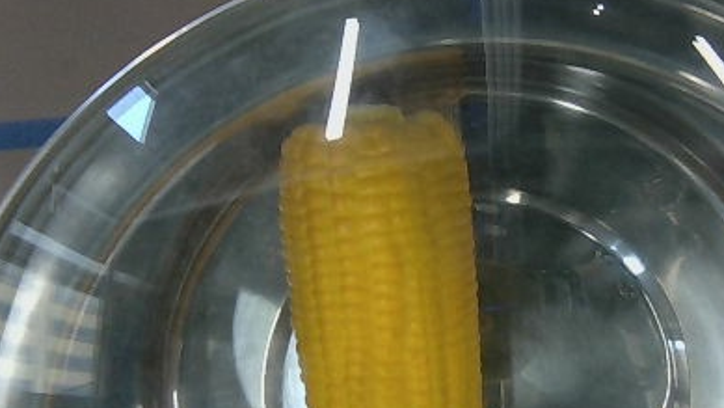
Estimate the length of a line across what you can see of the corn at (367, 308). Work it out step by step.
Actual size ≈ 4.9 cm
Edges: (292, 317), (475, 296)
Apparent size = √((475 − 292)² + (317 − 296)²) = 184 px
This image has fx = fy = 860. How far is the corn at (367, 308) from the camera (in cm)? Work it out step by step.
Depth = focal length × actual size ÷ apparent size = 860 × 4.9 ÷ 184 = 22.9 cm
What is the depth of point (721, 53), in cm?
17.8
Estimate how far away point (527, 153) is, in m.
0.243
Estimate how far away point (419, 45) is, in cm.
18.1
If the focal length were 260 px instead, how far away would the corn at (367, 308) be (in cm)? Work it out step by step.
Depth = focal length × actual size ÷ apparent size = 260 × 4.9 ÷ 184 = 6.9 cm
